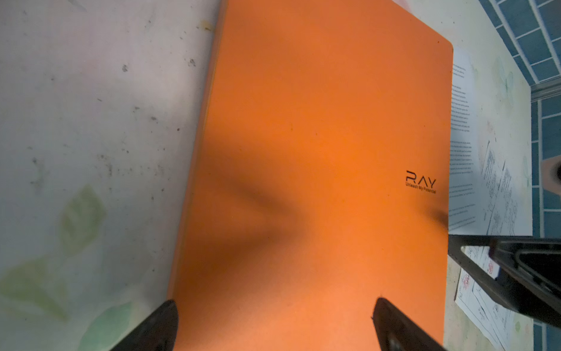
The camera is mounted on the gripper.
* **camera-to-point (111, 129) distance:** 11 cm
* **larger camera distance point (435, 157) or point (272, 142):** point (435, 157)
* **range point (272, 142) to point (111, 129):** 9 cm
* **depth at point (269, 214):** 12 cm
* **camera range to point (70, 319):** 9 cm
* **deeper object, point (378, 278) vs point (225, 235):** point (378, 278)
* **spatial distance point (70, 319) to point (435, 157):** 28 cm
